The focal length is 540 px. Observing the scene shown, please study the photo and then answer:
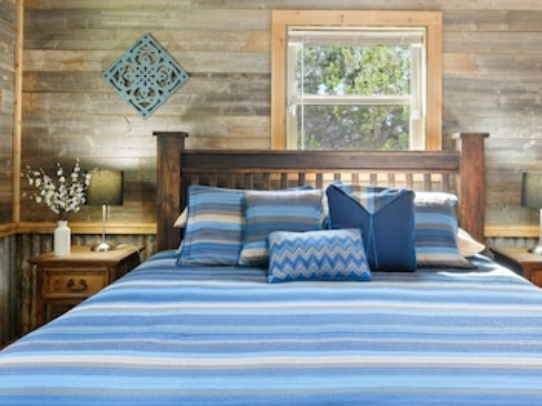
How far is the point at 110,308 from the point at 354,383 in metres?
0.98

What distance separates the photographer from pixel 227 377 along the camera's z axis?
132 cm

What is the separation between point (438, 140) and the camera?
345 cm

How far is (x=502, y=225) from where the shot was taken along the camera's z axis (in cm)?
350

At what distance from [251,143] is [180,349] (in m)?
2.21

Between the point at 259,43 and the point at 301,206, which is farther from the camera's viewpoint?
the point at 259,43

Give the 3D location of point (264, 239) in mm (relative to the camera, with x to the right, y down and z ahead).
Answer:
(-31, 173, 2690)

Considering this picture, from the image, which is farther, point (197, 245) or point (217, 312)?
point (197, 245)

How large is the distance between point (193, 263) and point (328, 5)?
1922 mm

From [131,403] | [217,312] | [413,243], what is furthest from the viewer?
[413,243]

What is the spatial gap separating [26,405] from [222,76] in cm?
266

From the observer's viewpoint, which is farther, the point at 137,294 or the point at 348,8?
the point at 348,8

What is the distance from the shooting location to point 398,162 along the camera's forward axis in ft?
10.9

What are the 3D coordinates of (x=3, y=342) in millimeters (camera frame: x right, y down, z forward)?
(-1666, 860, 3566)

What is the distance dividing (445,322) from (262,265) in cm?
112

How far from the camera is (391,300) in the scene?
77.7 inches

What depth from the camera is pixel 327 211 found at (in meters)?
2.85

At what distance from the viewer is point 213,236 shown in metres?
2.76

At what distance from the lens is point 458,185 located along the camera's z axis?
3.28 metres

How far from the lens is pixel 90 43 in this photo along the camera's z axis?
11.6 ft

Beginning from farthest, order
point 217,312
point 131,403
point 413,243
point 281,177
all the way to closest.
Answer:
point 281,177 > point 413,243 > point 217,312 > point 131,403

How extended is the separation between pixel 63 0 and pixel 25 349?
2.75 meters

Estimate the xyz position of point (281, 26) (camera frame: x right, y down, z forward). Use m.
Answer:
(0.07, -1.16, 3.47)
